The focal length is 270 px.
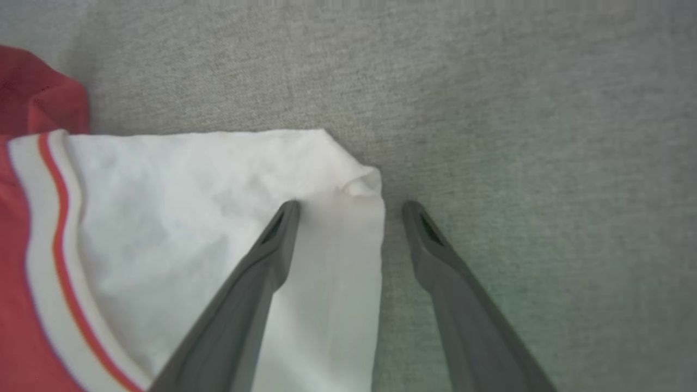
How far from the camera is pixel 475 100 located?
3.51 inches

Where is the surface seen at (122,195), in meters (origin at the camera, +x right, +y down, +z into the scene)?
(-0.091, 0.001, 0.105)

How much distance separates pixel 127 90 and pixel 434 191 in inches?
5.36

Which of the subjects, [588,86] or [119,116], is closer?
[588,86]

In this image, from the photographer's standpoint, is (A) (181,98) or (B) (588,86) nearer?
(B) (588,86)

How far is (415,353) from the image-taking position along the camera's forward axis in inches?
4.05

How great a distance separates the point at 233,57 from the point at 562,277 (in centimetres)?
14.6

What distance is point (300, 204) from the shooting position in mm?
102

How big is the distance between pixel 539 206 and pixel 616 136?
0.03 meters

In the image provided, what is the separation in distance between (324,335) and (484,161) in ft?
0.29

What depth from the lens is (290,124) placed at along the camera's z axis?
100 millimetres

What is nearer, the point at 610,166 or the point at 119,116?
the point at 610,166

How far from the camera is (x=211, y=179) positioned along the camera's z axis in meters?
0.10

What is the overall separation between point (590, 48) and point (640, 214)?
58 mm

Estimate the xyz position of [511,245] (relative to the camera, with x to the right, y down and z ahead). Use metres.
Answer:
(0.057, 0.019, 0.092)

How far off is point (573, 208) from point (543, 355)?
5.6 cm

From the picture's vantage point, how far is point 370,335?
0.342ft

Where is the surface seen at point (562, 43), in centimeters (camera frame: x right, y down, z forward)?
(7.0, -4.9, 8.3)

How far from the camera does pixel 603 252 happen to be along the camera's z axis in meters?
0.09

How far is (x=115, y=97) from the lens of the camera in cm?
11.5

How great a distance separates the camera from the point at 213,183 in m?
0.10
